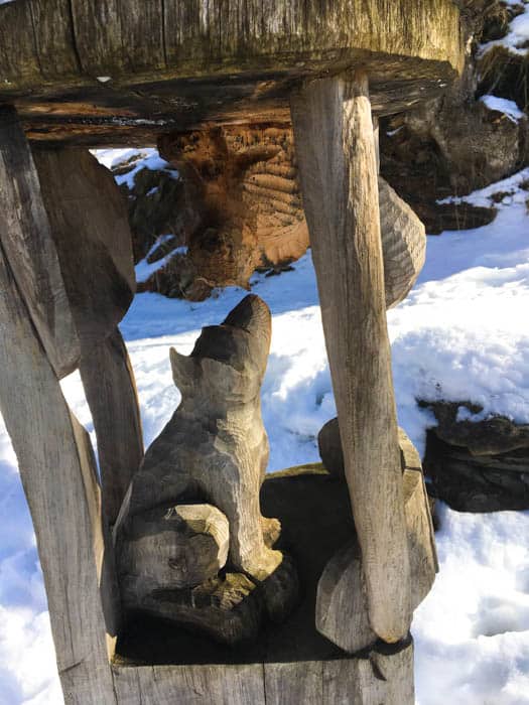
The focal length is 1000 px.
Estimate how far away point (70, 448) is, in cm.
124.4
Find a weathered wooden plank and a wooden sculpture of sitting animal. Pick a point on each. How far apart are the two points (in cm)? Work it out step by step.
Weathered wooden plank: pixel (357, 327), depth: about 121.9 cm
Wooden sculpture of sitting animal: pixel (206, 473), depth: about 138.9 cm
Offset in the image plane: about 27.7 cm
Depth offset = 138.9 - 121.9 = 17.0 cm
Straight-line distance = sqrt(offset in the image plane^2 + depth offset^2) = sqrt(27.7^2 + 17.0^2) = 32.5 cm
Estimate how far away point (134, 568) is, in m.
1.365
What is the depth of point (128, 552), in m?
1.362
